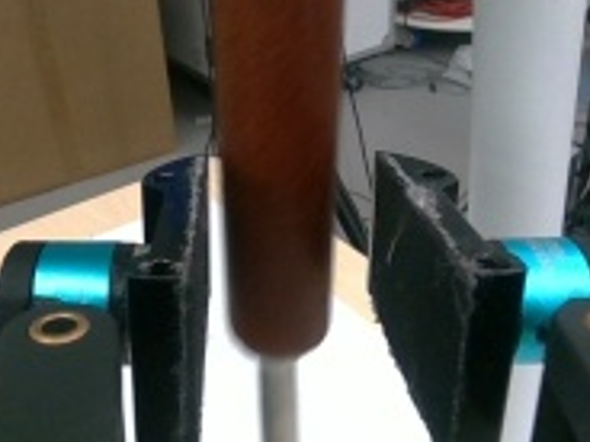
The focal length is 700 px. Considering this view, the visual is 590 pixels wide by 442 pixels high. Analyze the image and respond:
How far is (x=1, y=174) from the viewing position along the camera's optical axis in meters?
1.963

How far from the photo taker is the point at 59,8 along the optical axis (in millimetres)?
1855

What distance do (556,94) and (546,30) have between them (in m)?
0.013

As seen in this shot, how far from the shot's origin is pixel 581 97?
8.082 ft

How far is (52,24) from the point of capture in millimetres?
1865

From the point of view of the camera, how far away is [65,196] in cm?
202.5

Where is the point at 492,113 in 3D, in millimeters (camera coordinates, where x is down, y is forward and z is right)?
(-21, 137, 37)

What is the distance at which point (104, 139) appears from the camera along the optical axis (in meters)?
2.101

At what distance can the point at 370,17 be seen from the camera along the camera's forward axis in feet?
8.537

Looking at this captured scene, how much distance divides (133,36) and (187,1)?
410 millimetres

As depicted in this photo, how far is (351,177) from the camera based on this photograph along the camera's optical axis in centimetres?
213.3

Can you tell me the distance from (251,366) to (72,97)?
1654 mm

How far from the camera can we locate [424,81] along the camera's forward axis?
8.905ft

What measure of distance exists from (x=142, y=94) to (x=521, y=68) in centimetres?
208.4

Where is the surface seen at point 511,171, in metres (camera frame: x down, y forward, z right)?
(-0.010, 0.140, 0.041)

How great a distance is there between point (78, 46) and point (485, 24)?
197.7 cm

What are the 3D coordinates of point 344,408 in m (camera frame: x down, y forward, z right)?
(0.130, 0.496, 0.033)
